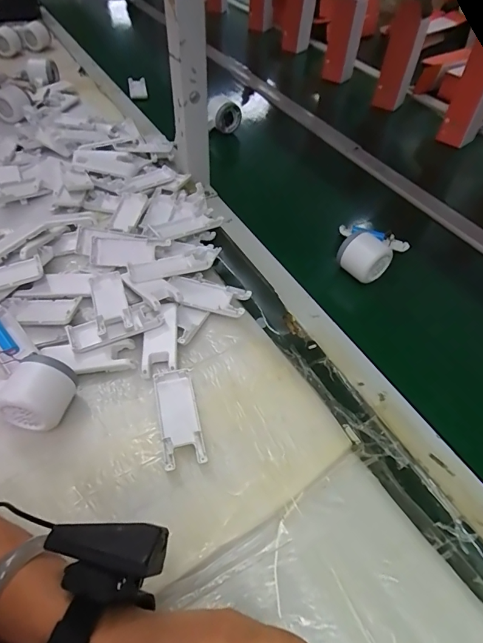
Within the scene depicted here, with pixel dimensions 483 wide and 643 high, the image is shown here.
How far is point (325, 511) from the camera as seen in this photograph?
347 mm

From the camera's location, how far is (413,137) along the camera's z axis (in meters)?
1.082

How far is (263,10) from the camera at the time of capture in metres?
1.313

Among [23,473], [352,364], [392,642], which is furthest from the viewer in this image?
[352,364]

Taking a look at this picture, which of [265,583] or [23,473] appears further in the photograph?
[23,473]

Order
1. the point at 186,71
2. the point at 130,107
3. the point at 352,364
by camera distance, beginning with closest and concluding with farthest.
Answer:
the point at 352,364
the point at 186,71
the point at 130,107

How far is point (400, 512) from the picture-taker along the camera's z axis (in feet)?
1.143

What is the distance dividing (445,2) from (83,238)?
1514 mm

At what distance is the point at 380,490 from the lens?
14.16 inches

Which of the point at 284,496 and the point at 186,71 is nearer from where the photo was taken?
the point at 284,496

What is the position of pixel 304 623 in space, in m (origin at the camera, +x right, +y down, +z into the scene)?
(0.049, 0.233, 0.295)

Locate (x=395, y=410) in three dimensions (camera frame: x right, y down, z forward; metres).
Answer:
(0.166, 0.097, 0.421)

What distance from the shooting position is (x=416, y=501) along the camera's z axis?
0.362 metres

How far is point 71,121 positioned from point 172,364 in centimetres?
63.2

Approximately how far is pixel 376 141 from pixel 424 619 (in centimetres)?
110.0

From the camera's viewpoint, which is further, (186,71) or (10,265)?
(186,71)

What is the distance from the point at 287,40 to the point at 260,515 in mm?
1322

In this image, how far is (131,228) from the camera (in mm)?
571

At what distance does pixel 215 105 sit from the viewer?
2.671 ft

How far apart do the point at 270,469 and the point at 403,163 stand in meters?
1.041

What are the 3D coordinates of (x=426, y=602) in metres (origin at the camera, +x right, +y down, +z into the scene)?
(0.146, 0.222, 0.303)

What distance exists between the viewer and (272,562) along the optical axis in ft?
1.050

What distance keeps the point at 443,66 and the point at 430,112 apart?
0.098 meters
